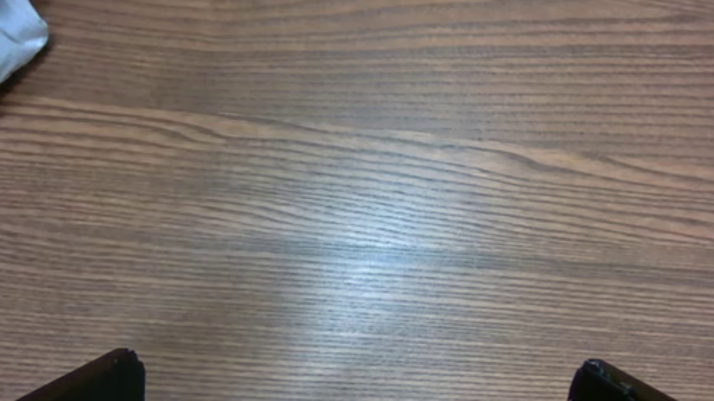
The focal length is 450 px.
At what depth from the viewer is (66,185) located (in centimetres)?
24.7

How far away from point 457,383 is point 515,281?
0.070 m

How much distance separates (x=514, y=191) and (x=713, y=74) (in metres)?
0.190

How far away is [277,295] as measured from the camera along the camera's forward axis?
25.0cm

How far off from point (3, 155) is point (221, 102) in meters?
0.119

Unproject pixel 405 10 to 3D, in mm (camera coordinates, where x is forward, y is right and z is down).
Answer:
(303, 32, -126)

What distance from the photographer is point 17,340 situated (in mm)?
226

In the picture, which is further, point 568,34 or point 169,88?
point 568,34

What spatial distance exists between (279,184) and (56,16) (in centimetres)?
16.4

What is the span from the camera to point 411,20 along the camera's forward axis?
302mm

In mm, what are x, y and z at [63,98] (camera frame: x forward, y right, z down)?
(257, -166, -58)

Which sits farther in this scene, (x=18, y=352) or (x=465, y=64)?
(x=465, y=64)

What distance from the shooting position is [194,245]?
24.9cm

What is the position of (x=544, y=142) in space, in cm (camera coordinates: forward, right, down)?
(29.7, 12.3, -3.8)

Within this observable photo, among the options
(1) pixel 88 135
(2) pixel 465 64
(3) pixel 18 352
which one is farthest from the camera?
(2) pixel 465 64

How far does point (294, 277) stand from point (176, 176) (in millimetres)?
88

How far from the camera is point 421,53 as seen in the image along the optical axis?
0.976 ft

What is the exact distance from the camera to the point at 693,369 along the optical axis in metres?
0.277

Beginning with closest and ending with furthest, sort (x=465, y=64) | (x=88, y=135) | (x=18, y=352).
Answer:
(x=18, y=352) → (x=88, y=135) → (x=465, y=64)

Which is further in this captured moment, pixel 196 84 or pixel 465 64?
pixel 465 64

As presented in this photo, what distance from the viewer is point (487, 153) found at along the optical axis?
28.9 cm

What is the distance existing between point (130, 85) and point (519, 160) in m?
0.241

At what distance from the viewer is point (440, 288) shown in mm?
264
